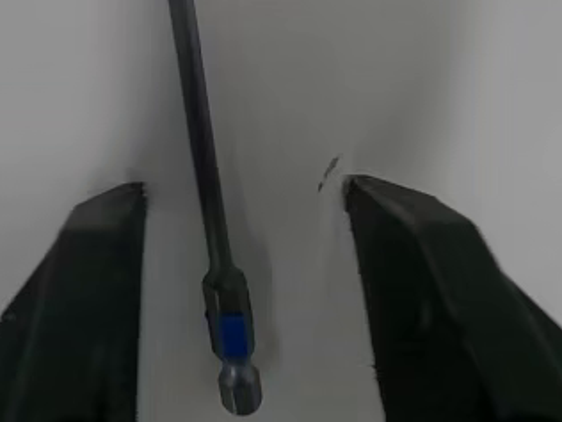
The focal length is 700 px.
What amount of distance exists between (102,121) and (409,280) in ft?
0.158

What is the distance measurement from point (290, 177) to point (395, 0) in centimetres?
3.0

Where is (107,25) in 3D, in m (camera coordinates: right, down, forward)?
(-0.024, -0.026, 0.094)

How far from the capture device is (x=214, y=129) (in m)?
0.102

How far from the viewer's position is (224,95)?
10.1 centimetres

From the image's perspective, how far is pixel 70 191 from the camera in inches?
3.96

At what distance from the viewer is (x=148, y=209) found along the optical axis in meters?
0.104

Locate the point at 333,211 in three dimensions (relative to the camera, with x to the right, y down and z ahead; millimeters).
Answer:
(8, 0, 110)

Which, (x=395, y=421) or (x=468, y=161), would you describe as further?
(x=468, y=161)

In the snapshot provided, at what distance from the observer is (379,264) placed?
0.089 meters

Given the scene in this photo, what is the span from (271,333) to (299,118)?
34 mm

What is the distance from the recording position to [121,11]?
94 millimetres

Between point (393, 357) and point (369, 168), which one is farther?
point (369, 168)

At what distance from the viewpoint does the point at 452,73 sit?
0.353 feet

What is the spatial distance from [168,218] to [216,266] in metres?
0.010

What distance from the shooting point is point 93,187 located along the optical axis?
101 millimetres

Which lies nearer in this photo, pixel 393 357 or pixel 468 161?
pixel 393 357

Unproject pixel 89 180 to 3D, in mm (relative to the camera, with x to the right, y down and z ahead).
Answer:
(-28, -4, 101)

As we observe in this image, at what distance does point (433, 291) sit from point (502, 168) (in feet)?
0.161

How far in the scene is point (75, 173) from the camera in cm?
10.0
